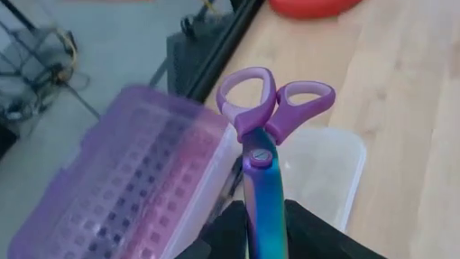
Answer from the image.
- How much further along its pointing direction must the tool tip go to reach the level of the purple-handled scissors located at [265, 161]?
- Something like 1.4 centimeters.
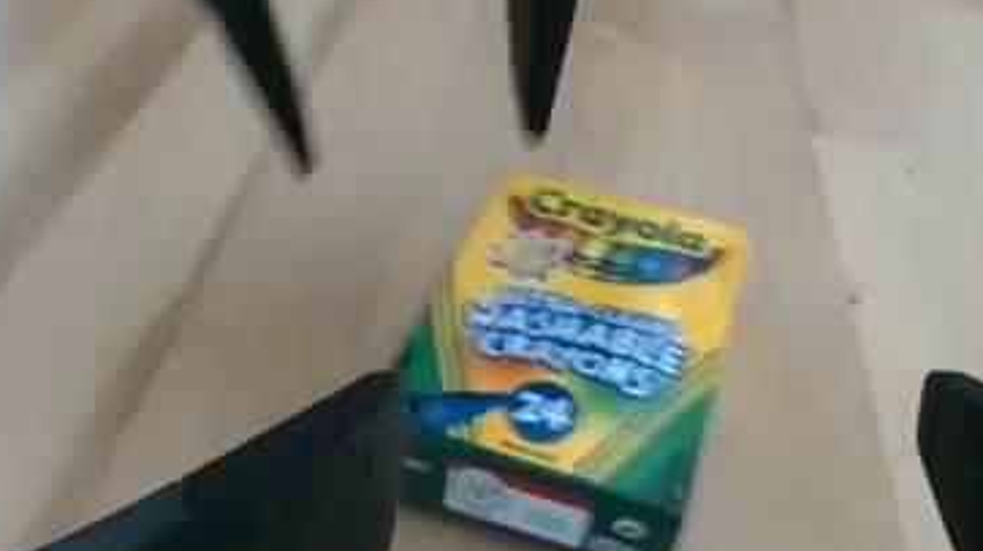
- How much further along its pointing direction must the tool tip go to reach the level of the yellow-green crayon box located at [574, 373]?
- Something like 7.8 centimeters.
